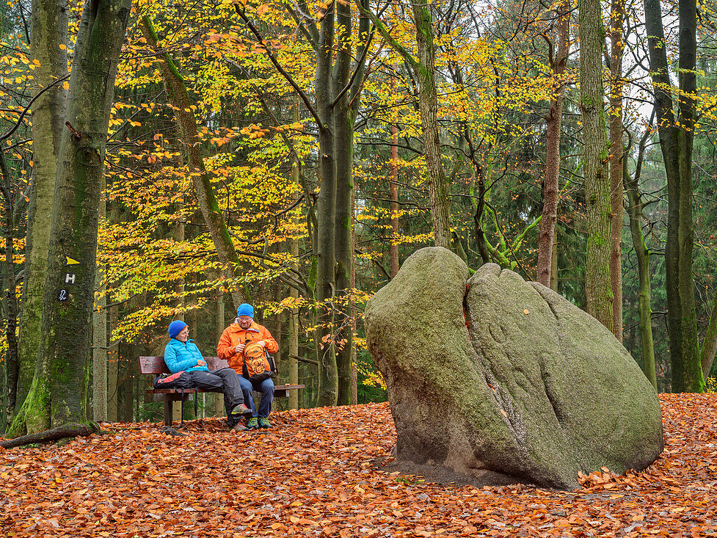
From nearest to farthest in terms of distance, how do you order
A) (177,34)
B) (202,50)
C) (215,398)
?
1. (177,34)
2. (202,50)
3. (215,398)

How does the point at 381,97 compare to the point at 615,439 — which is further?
the point at 381,97

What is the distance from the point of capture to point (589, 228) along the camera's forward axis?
769 centimetres

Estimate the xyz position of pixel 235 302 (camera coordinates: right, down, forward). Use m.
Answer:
(-2.07, 0.57, 9.57)

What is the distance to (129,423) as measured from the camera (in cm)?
771

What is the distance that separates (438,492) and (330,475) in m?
1.06

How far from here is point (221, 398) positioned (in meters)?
14.2

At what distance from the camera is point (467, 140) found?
43.7 feet

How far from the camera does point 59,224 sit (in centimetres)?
600

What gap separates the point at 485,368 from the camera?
4.95 meters

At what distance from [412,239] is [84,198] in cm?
1015

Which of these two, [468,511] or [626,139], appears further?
[626,139]

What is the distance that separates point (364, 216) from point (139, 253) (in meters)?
5.50

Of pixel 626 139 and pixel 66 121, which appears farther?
pixel 626 139

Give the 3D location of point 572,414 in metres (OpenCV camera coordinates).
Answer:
(1.86, 1.26, 4.97)

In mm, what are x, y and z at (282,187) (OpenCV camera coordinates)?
(-1840, -1962, 13676)

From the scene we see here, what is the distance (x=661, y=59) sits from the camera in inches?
465

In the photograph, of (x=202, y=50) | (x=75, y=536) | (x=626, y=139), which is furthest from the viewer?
(x=626, y=139)

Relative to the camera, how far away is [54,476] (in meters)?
4.76

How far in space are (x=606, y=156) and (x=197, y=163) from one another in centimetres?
631

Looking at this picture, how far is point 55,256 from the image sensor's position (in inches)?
235

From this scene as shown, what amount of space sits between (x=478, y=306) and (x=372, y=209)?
1105cm

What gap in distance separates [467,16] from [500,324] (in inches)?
416
